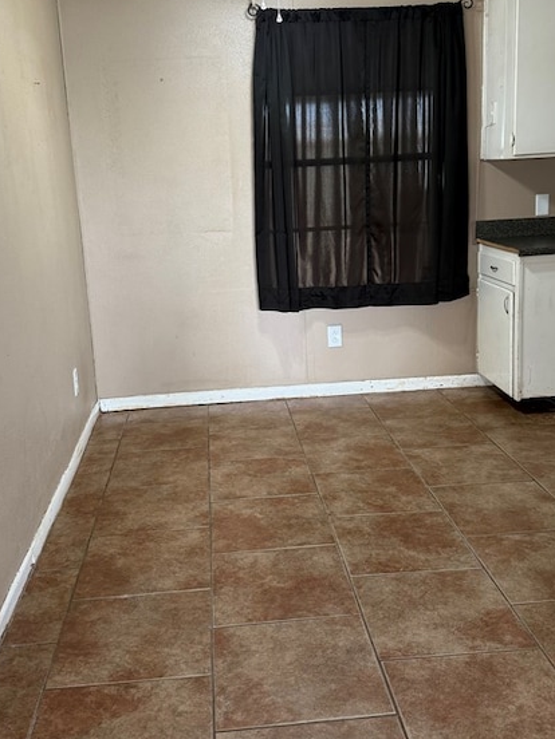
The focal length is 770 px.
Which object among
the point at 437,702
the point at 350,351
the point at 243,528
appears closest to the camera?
the point at 437,702

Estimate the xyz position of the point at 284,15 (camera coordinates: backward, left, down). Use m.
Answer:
(-3.97, -0.04, -1.85)

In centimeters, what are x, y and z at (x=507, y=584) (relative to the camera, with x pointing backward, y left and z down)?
(-252, -73, 69)

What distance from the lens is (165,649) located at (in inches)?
88.3

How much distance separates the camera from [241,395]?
177 inches

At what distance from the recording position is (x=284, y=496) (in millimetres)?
3250

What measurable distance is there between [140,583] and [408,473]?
4.43 feet

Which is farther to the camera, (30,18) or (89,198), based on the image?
(89,198)

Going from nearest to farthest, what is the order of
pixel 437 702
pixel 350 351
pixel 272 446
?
pixel 437 702 → pixel 272 446 → pixel 350 351

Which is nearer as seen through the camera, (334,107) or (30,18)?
(30,18)

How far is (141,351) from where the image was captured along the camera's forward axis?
439cm

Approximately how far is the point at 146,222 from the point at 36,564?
2115 mm

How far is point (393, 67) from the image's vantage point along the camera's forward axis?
4035 mm

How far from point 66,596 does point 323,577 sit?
2.78ft

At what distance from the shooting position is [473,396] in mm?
4461

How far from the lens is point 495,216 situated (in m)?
4.36

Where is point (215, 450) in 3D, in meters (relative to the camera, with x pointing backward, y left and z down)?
(-3.79, 0.30, 0.39)

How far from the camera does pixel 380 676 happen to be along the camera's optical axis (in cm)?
209

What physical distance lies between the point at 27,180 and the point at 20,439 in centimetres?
102

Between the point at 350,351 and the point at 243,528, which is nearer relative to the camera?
the point at 243,528

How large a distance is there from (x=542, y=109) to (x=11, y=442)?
3055 mm

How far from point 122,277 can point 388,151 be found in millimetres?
1611

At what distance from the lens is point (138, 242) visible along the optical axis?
4255 millimetres
